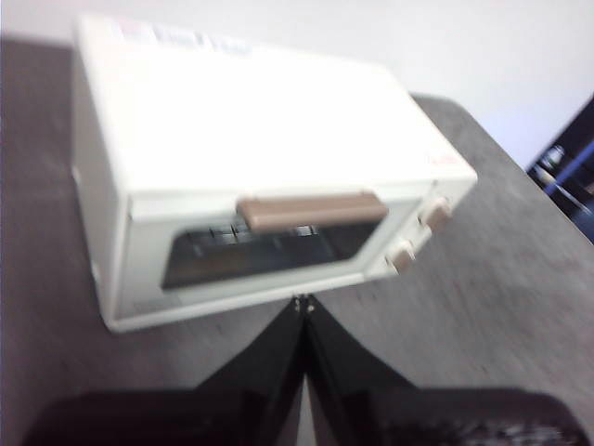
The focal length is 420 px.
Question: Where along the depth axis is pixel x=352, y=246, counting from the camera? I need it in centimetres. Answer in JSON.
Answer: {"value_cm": 46.8}

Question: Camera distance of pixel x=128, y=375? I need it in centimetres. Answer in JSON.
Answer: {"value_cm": 38.1}

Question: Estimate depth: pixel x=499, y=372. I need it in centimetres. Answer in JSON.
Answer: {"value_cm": 55.6}

